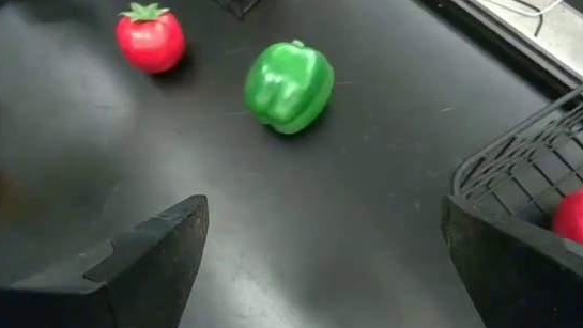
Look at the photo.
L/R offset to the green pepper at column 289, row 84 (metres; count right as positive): -0.021
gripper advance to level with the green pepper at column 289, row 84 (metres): 0.226
